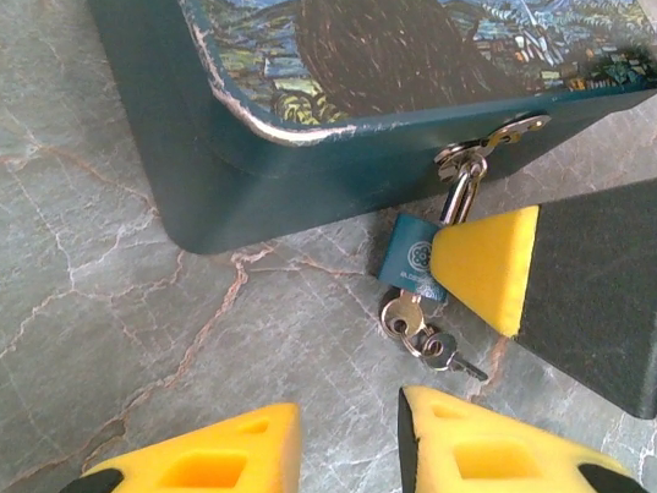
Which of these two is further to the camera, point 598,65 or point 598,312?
point 598,65

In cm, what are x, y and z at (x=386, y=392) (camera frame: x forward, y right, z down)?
(15.9, 1.9, 4.8)

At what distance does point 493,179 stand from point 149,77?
152 mm

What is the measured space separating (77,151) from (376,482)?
0.134 meters

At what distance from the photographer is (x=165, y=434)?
128mm

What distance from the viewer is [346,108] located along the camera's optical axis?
0.299ft

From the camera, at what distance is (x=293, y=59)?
89mm

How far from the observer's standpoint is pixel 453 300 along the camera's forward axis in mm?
184

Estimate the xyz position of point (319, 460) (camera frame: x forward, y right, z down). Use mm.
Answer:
(142, -2, 63)

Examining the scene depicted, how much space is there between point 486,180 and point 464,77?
0.104 m

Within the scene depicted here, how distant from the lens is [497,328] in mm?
126

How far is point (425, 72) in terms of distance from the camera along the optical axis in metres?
0.104

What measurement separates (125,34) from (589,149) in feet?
0.785

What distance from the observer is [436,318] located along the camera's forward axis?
0.177 metres

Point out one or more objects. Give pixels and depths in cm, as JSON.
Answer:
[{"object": "small teal padlock", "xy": [408, 261], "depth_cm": 16.0}]

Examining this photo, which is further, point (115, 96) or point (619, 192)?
point (115, 96)

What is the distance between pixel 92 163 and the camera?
0.143 m

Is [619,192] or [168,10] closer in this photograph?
[168,10]
